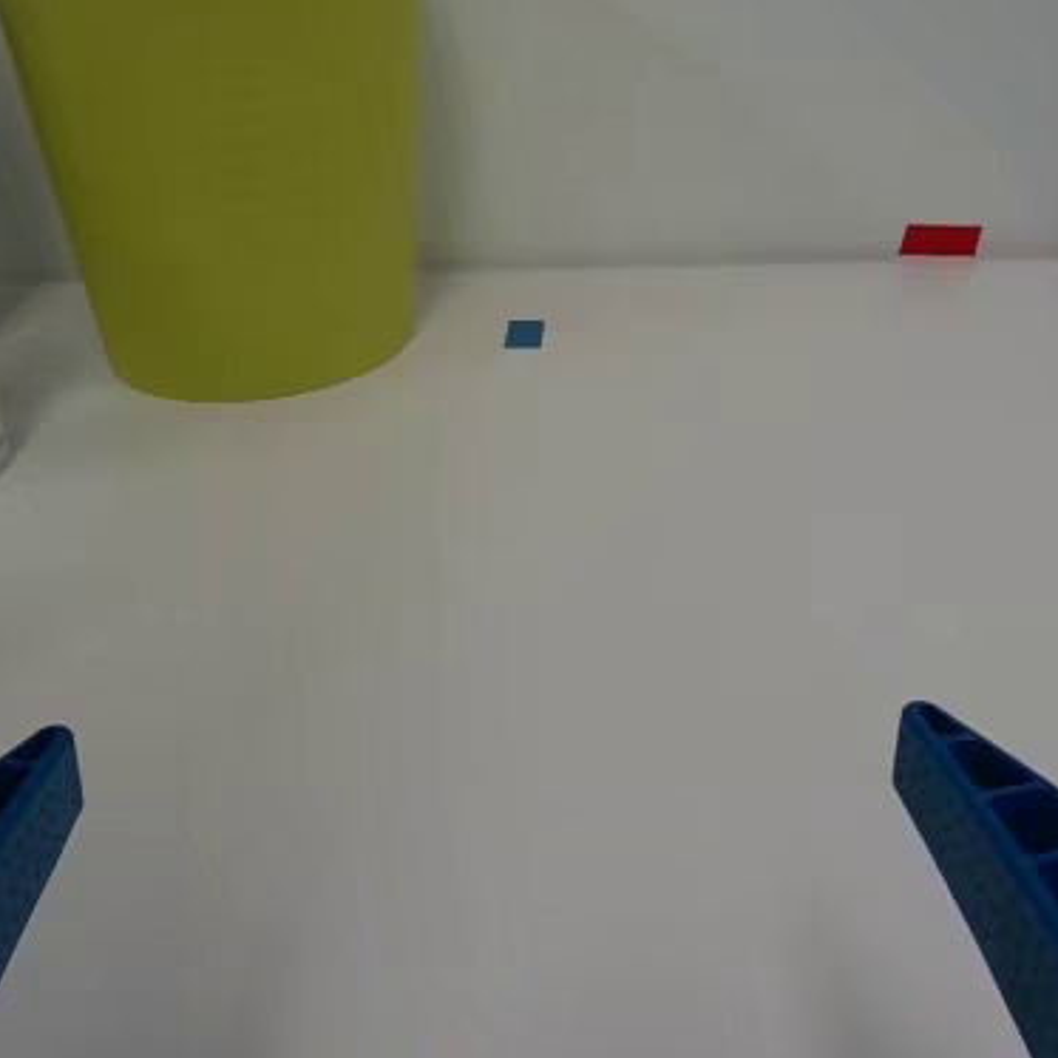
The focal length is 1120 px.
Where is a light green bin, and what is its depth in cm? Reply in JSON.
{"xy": [208, 109], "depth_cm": 44.3}
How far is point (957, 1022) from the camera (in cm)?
23.0
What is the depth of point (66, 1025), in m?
0.237
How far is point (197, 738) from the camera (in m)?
0.315
